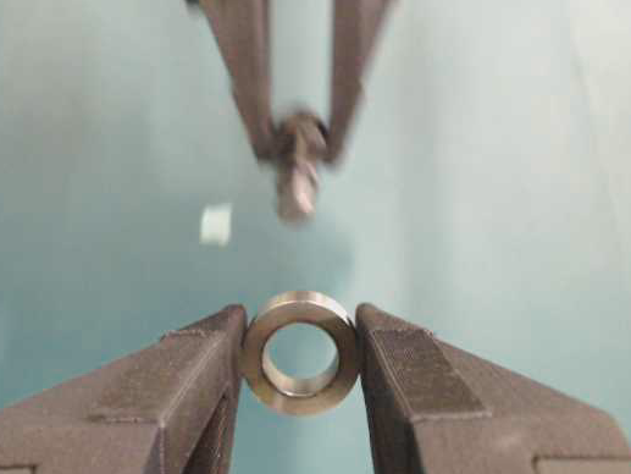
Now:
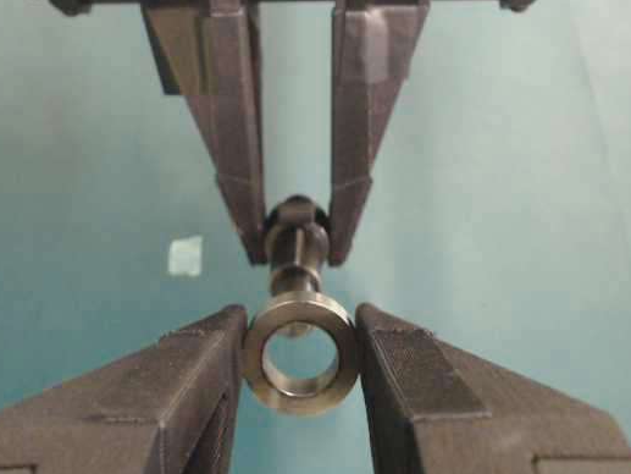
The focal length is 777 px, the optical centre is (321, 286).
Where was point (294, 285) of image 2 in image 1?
moved
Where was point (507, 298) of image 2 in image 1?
[500, 273]
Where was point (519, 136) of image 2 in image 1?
[512, 130]
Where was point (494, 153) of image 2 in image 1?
[490, 145]
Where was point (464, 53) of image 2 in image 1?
[463, 55]
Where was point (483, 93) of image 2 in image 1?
[480, 92]
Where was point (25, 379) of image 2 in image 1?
[68, 339]
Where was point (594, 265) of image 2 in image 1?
[580, 245]
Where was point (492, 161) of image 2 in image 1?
[488, 152]
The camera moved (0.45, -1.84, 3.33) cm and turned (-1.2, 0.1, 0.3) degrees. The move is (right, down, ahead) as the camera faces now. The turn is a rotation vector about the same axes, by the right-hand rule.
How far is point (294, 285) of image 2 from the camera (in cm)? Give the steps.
Same point in image 1: it moved, so can't triangulate
Depth ≈ 15.2 cm
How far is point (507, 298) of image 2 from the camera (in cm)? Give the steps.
Same point in image 1: (500, 273)
Lens distortion: small
With the camera's turn undone = (500, 273) rotated by (1.2, -0.1, -0.3) degrees = (499, 256)
Disparity in y = 256 - 298 = -42 px
Pixels from centre = 256 - 286 = -30 px
Depth = (focal length × move down - pixels from centre × move ahead) / disparity = (777 × (-1.84) - (-30) × 3.33) / (-42) = (-1429.68 - (-99.9)) / (-42) = -1329.78 / (-42) = 31.7 cm
